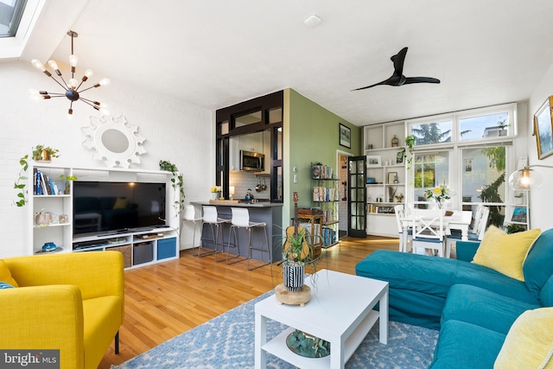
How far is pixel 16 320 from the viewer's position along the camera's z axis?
1.10 m

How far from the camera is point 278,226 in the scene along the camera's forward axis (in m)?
4.04

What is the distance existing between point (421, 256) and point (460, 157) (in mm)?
4280

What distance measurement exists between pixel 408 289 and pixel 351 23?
262 centimetres

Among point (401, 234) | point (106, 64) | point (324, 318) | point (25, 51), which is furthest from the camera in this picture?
point (401, 234)

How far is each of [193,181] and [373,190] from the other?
4.65 meters

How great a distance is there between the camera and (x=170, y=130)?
15.7 ft

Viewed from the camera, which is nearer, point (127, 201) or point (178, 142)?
point (127, 201)

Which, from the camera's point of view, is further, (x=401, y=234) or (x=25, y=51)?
(x=401, y=234)

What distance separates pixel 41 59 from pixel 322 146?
14.8 ft

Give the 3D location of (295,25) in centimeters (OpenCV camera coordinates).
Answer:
(19, -165, 272)

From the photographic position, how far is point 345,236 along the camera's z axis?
6621mm

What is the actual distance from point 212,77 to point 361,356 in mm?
3866

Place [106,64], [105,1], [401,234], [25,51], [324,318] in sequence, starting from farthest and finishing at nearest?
[401,234]
[106,64]
[25,51]
[105,1]
[324,318]

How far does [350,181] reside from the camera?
6648 millimetres

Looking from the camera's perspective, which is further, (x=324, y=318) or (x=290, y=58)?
(x=290, y=58)

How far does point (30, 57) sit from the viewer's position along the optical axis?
3.13 m

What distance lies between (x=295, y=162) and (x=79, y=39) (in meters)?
3.27

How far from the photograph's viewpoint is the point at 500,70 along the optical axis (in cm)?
376

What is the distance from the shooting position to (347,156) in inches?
261

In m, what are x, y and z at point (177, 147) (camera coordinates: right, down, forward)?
(-1.85, -0.69, 4.89)

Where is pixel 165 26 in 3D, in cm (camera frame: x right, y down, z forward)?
(-116, -165, 274)

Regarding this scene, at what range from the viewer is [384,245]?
5.51 metres
